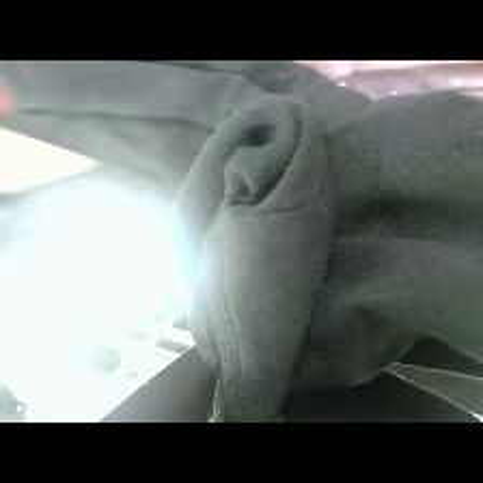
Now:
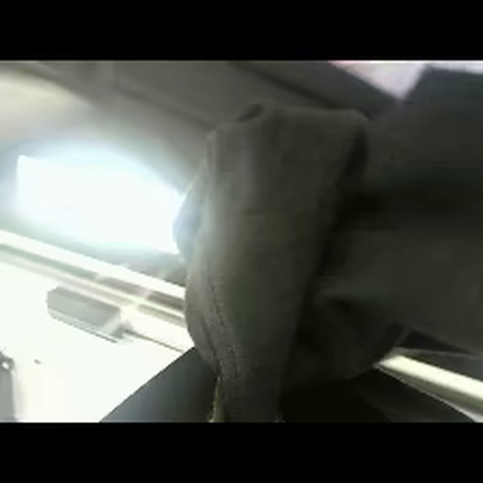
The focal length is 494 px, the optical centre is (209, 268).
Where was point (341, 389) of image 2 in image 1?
on the gripper
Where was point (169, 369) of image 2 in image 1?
on the gripper
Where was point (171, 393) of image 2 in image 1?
on the gripper
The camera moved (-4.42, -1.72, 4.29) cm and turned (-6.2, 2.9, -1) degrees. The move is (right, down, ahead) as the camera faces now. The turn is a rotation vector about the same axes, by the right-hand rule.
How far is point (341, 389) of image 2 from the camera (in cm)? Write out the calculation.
Match in image 1: it moves with the camera, so can't triangulate
Depth: about 11.5 cm
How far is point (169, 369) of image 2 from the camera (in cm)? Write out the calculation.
Match in image 1: it moves with the camera, so can't triangulate
Depth: about 12.4 cm
